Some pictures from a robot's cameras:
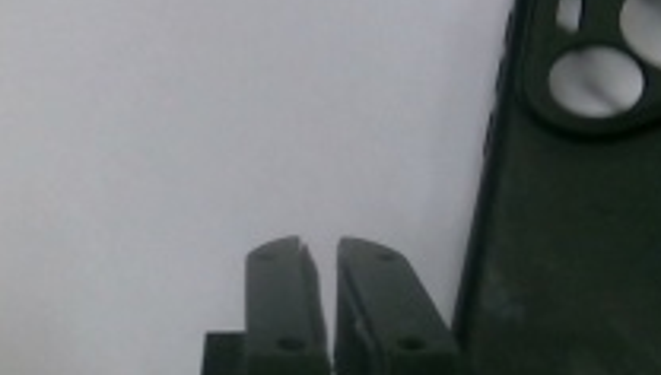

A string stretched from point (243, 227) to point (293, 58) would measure 5 centimetres.
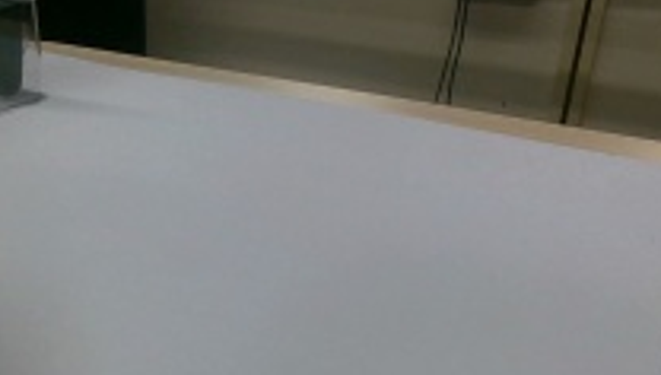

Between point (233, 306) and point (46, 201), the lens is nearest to point (233, 306).
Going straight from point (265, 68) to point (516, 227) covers 150 centimetres.
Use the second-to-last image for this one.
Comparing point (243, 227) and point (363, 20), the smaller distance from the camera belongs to point (243, 227).
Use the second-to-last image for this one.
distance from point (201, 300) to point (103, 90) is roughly 7 centimetres
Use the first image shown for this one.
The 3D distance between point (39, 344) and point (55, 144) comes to 5 centimetres.
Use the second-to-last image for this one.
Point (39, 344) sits 14 centimetres from the camera.
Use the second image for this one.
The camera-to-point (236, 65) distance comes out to 180 centimetres.
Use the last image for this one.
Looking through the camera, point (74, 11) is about 135 centimetres away.
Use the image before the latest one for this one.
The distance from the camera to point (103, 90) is 18 centimetres.
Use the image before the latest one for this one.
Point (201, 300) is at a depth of 15 centimetres.
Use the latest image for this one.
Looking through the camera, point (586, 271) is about 30 centimetres away.
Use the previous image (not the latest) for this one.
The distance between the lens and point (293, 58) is 18 centimetres.
